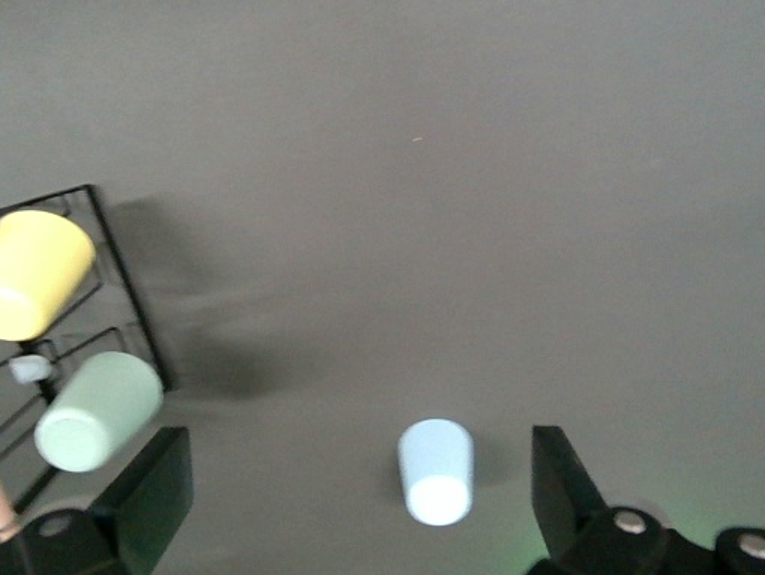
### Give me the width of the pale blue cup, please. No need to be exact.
7 cm

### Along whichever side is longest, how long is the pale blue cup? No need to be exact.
11 cm

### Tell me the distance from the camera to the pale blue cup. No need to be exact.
54 cm

